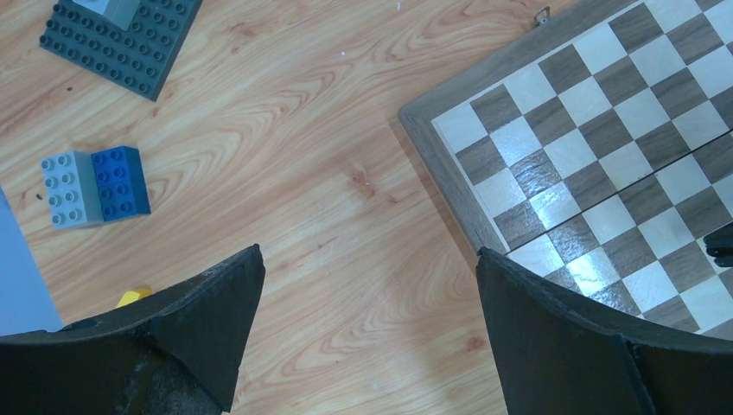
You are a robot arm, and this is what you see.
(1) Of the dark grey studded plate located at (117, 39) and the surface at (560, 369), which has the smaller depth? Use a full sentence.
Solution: Between the dark grey studded plate located at (117, 39) and the surface at (560, 369), the lens is nearest to the surface at (560, 369).
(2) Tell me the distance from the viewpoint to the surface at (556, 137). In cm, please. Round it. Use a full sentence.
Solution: From the viewpoint of this photo, the surface at (556, 137) is 29 cm away.
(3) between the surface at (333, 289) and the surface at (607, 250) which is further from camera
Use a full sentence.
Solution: Out of the surface at (333, 289) and the surface at (607, 250), the one further from the camera is the surface at (333, 289).
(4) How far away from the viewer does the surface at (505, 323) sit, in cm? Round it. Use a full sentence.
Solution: The camera depth at the surface at (505, 323) is 12 cm.
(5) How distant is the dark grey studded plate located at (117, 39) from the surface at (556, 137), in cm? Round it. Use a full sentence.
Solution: A string stretched from the surface at (556, 137) to the dark grey studded plate located at (117, 39) would measure 40 cm.
